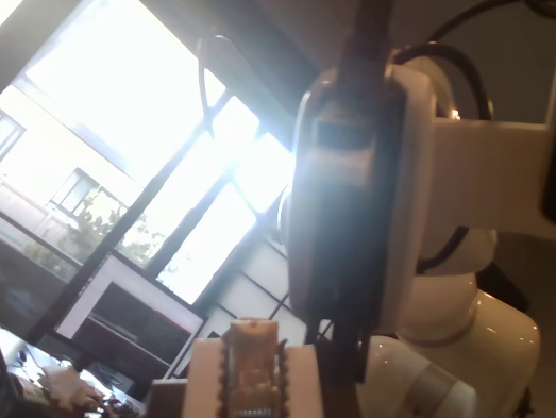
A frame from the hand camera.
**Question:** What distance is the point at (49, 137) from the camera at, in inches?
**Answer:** Looks like 105.2in.

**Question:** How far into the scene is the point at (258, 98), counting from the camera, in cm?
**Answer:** The depth is 258.8cm.

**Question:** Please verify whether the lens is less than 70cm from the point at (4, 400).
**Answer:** no

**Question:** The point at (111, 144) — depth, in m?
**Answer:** 2.733m or so.

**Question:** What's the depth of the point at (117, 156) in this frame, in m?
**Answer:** Looks like 2.757m.

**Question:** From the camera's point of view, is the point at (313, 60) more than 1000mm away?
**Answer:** yes

